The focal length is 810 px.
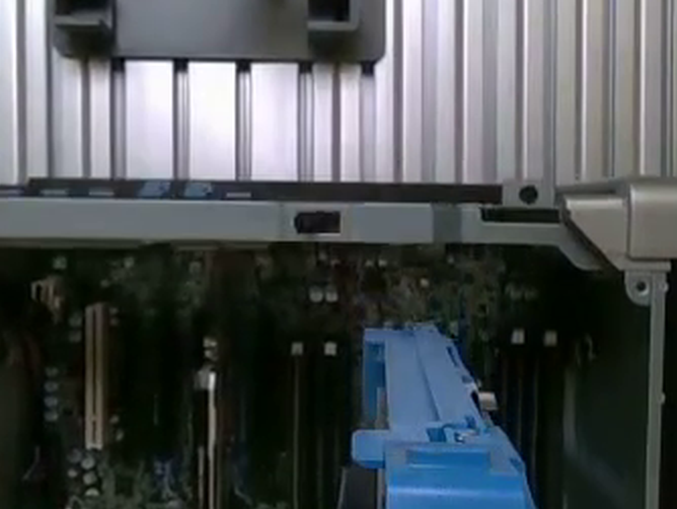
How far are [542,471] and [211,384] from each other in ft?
0.730

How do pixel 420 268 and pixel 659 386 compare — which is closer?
pixel 659 386

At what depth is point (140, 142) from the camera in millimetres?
506

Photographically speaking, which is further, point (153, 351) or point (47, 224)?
point (153, 351)

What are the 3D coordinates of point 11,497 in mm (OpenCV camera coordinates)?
(-188, 140, 466)

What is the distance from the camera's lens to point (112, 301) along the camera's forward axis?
0.493 m

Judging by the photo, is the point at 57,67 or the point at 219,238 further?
the point at 57,67

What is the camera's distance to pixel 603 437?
44.8cm

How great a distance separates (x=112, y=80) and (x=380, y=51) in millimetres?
169

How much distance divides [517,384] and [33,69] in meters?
0.360

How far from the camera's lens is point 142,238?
1.118 ft

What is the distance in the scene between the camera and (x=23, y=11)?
498 millimetres

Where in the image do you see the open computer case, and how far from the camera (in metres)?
(223, 211), 0.342 metres

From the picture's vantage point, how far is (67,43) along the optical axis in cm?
49.6

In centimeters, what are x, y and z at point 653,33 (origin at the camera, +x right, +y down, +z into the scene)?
(21.0, -14.7, 52.6)

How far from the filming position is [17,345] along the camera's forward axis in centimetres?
46.5

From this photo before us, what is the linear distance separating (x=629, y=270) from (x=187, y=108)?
288 mm

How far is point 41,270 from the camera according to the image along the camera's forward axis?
482mm
